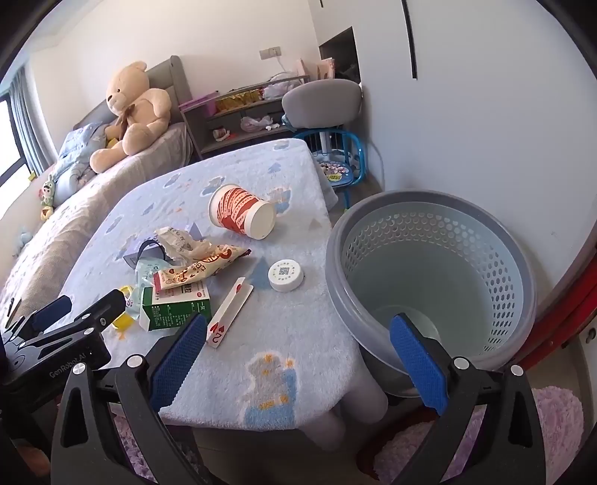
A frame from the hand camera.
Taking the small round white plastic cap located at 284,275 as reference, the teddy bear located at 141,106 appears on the left side in the photo.
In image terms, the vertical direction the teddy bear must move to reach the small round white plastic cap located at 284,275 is down.
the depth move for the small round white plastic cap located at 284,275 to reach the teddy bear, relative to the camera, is farther
